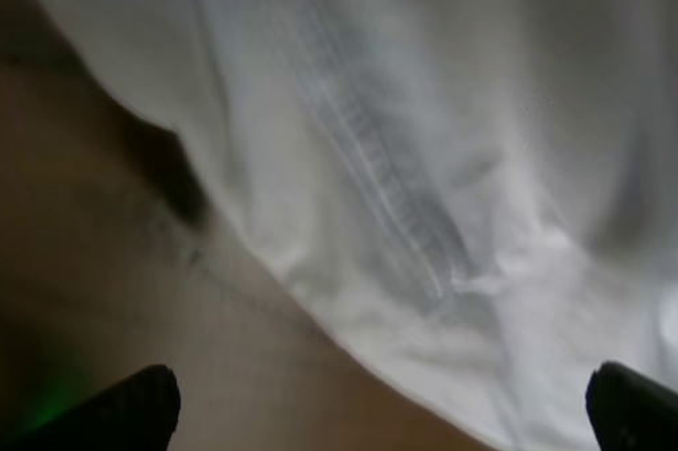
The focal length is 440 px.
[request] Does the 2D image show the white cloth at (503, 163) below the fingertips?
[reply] no
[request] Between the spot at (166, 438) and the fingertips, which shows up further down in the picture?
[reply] the spot at (166, 438)
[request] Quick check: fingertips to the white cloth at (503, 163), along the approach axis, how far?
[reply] 0.038 m
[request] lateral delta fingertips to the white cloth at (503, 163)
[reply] right 0.031 m
